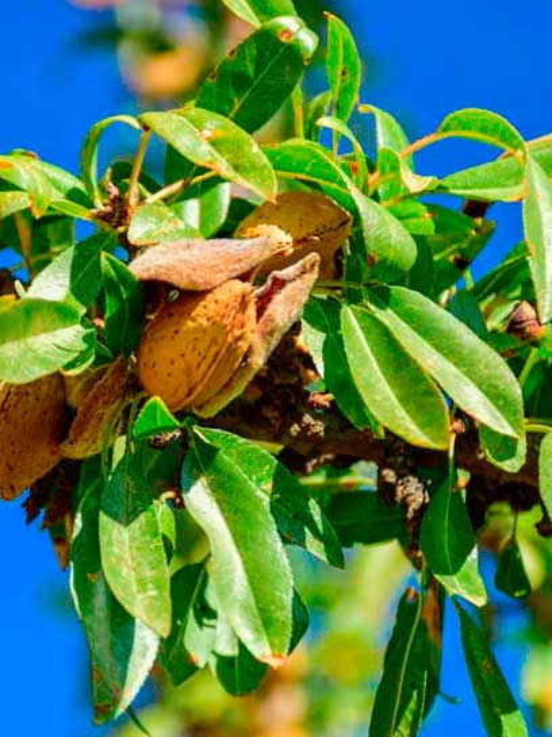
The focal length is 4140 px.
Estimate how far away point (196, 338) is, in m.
0.869
